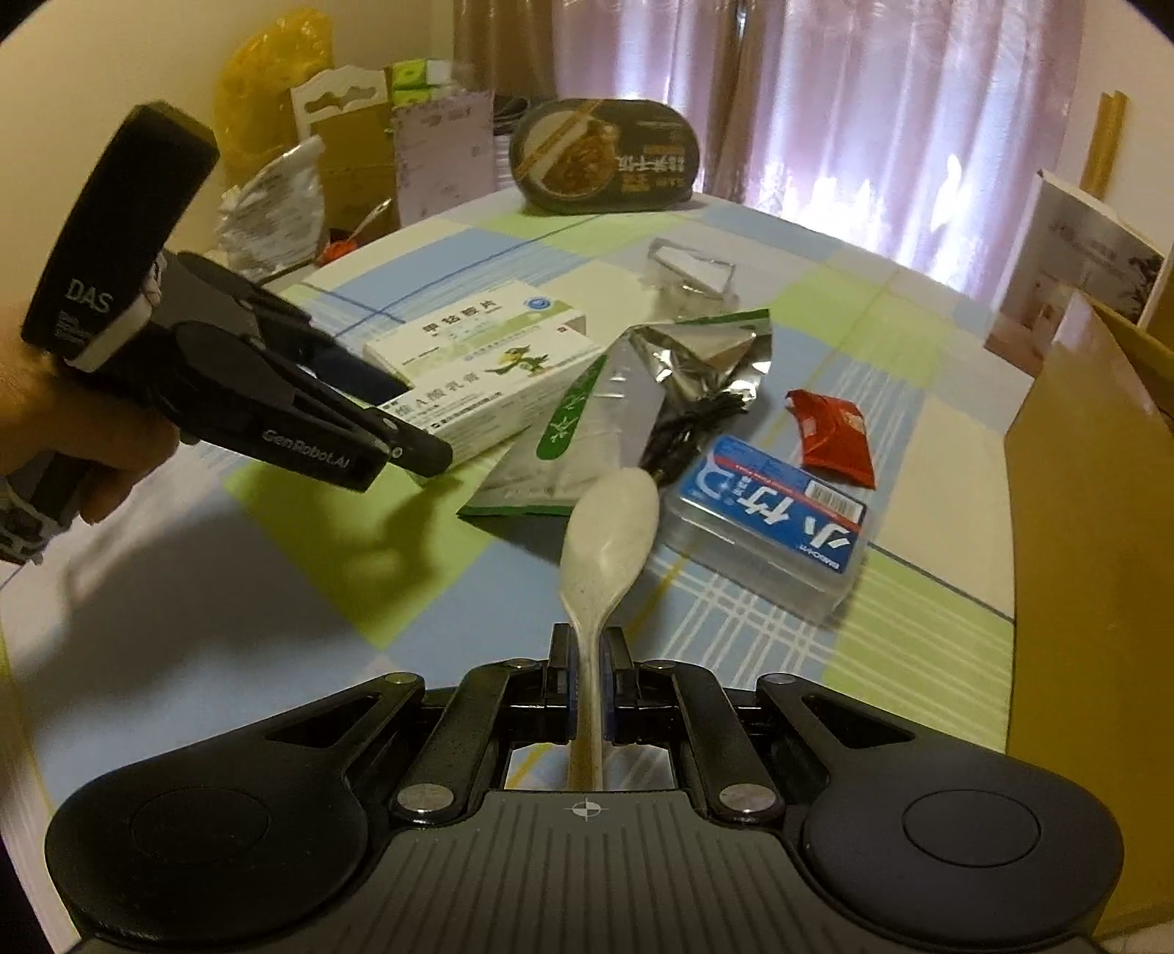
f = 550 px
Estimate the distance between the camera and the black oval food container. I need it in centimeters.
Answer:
Roughly 47.7 centimeters.
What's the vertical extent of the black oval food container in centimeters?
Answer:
Roughly 11.4 centimeters.
